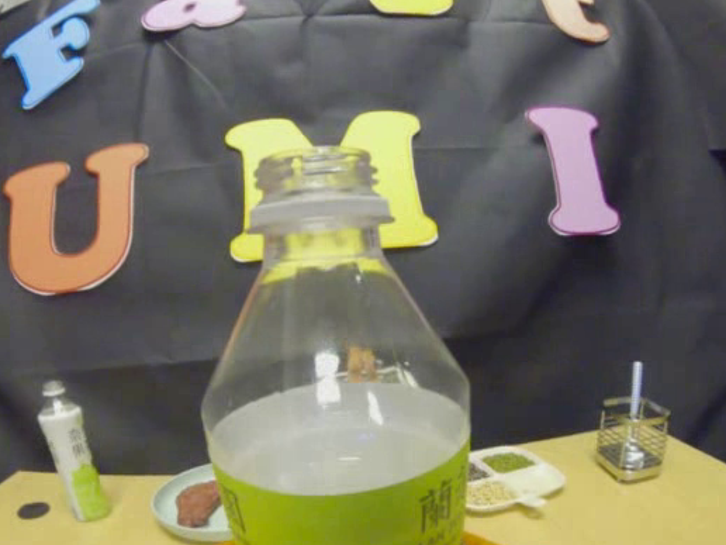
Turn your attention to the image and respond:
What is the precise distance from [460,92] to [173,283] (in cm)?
63.0

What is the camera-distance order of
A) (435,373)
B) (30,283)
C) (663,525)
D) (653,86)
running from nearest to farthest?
(435,373)
(663,525)
(30,283)
(653,86)

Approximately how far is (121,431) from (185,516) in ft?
0.989

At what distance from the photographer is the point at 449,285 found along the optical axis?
2.350 feet

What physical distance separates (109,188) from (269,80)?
0.351 metres

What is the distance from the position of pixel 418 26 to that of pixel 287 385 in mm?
925

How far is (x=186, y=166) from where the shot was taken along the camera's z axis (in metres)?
0.715

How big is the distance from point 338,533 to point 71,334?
74.6cm

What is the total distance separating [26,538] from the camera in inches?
13.57

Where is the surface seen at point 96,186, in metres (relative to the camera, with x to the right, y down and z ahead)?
(-0.457, -0.196, 0.681)

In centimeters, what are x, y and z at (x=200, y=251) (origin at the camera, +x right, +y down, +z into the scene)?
(-25.8, -4.7, 69.8)

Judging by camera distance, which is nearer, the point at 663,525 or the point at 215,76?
the point at 663,525

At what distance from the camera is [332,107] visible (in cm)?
75.0

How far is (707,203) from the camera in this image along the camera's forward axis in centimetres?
76.7

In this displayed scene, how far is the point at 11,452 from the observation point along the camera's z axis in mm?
581

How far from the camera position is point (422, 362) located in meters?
0.090

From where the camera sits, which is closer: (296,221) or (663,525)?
(296,221)

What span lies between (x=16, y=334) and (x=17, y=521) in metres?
0.370

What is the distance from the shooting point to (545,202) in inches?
29.31

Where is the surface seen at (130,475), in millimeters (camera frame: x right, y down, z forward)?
(-408, 379, 629)

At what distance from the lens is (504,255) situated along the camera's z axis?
28.55 inches

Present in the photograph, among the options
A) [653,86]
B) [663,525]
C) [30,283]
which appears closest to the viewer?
[663,525]
